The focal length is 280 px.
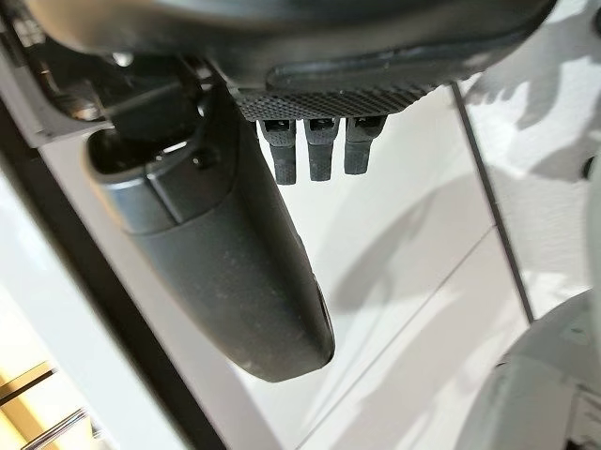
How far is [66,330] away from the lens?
21.8cm

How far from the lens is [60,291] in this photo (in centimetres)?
21.9

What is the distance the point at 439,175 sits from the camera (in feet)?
2.082

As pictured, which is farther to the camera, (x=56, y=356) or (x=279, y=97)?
(x=56, y=356)

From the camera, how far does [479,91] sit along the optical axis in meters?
0.685

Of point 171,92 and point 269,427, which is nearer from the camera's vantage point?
point 171,92

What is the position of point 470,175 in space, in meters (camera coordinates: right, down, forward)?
(0.439, -0.150, 0.741)

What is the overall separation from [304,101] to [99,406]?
273mm

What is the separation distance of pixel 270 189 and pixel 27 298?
0.247m

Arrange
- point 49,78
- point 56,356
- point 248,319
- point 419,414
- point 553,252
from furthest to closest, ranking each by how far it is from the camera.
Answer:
point 553,252 > point 419,414 > point 56,356 > point 248,319 > point 49,78

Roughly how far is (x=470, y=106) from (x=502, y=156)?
0.484 feet

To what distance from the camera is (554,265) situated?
740 mm

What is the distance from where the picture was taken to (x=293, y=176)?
0.559ft

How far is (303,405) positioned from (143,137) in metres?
0.377

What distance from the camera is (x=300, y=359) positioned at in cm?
8.5

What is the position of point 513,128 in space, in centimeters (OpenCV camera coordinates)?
(50.1, -24.6, 67.4)

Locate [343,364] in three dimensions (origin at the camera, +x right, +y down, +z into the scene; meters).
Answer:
(0.060, 0.181, 0.395)

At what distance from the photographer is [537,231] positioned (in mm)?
730

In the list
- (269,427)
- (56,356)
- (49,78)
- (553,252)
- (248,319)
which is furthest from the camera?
(553,252)

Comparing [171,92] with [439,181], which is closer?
[171,92]

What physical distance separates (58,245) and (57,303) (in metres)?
0.045

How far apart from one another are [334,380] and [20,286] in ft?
1.128

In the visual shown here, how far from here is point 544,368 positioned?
0.090 m
